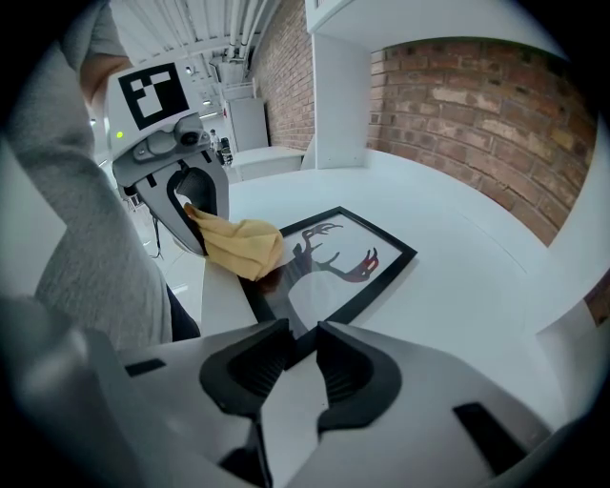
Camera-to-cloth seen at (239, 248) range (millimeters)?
131

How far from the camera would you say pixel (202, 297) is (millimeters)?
138

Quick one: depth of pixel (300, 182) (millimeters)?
398

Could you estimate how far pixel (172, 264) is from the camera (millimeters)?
1188

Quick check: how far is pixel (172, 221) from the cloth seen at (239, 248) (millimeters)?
73

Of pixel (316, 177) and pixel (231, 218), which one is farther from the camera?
pixel (316, 177)

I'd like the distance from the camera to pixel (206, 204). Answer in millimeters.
152

